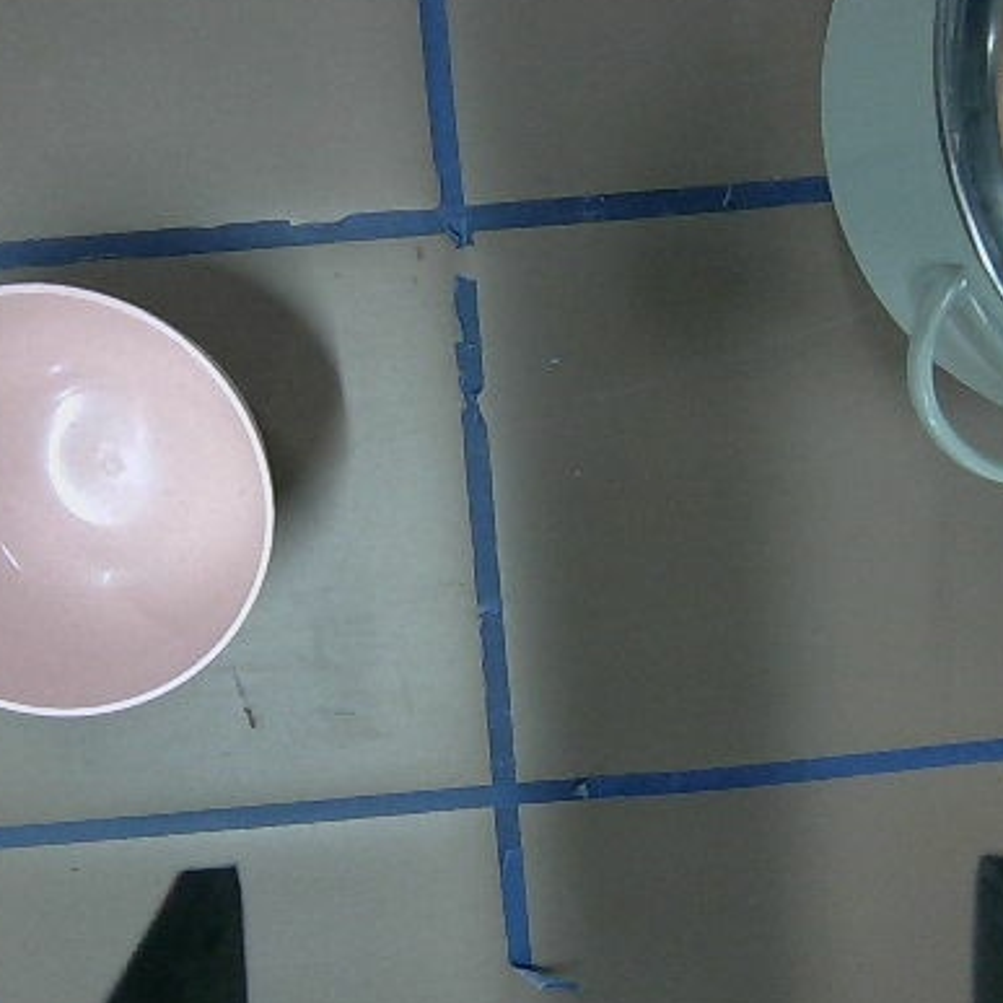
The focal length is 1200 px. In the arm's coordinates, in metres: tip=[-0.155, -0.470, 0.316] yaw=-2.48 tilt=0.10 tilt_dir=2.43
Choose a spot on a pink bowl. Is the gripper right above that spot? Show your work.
Pink bowl: pixel (53, 511)
Spot straight below the gripper: (523, 448)
Error right in the image ≈ -0.183 m
Error up in the image ≈ -0.020 m
Image right, in the arm's axes = (cos(yaw), sin(yaw)) = (cos(-2.48), sin(-2.48)) = (-0.789, -0.614)
Image up, in the arm's axes = (-sin(yaw), cos(yaw)) = (0.614, -0.789)
Move = error right · image right + error up · image up = -0.183 · (-0.789, -0.614) + (-0.020) · (0.614, -0.789) = (0.132, 0.128) m
New position = tip + move = (-0.155, -0.470) + (0.132, 0.128) = (-0.023, -0.342) m
Distance to move = √(0.132² + 0.128²) = 0.184 m
Lined up (within 0.02 m)? 0.184 ≥ 0.02, so no
